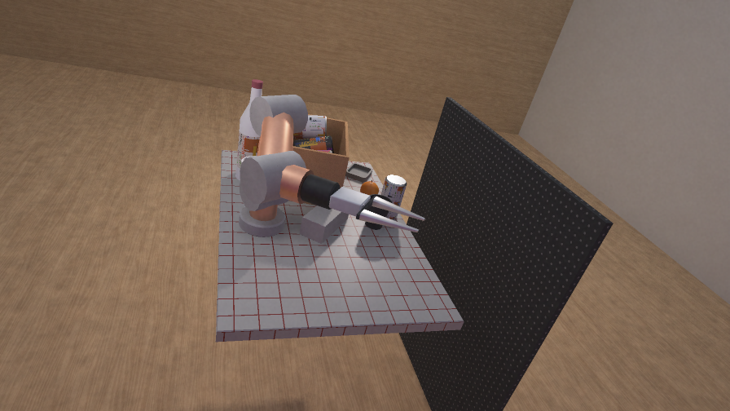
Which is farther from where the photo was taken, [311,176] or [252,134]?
[252,134]

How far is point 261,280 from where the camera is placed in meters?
0.96

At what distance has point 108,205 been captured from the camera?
2.21m

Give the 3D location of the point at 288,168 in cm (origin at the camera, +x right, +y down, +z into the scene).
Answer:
(-14.4, -7.0, 81.3)

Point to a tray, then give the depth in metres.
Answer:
[358, 172], 1.544 metres

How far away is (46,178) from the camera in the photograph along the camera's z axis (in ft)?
7.51

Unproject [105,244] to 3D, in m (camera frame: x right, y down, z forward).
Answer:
(-1.173, 0.175, 1.961)

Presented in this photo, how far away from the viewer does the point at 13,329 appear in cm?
149.9

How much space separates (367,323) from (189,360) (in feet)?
3.08

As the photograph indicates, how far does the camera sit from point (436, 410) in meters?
1.55

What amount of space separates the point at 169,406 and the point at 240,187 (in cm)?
81.4

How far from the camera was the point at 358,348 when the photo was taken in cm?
175.9

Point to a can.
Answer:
(314, 128)

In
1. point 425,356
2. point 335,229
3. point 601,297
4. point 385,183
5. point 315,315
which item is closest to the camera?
point 315,315

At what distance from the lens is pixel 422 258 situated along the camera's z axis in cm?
116.8

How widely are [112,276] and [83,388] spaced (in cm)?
54.3

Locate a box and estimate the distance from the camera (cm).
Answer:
(321,223), 110.7 cm

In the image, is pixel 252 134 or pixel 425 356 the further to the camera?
pixel 425 356

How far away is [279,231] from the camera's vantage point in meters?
1.12

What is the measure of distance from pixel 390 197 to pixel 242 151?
1.492ft
